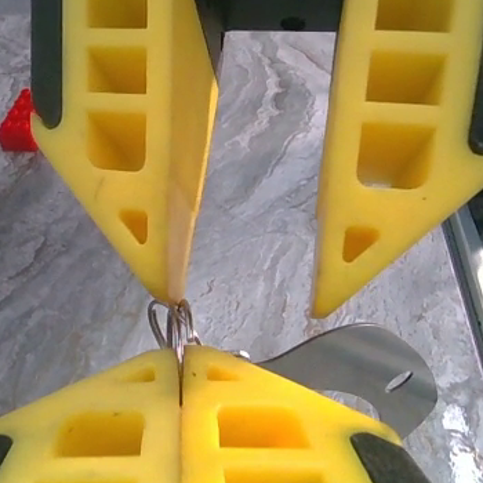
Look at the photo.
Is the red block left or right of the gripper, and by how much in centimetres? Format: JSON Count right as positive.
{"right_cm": -13.6}
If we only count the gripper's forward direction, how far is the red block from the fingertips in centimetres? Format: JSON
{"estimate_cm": 35.6}
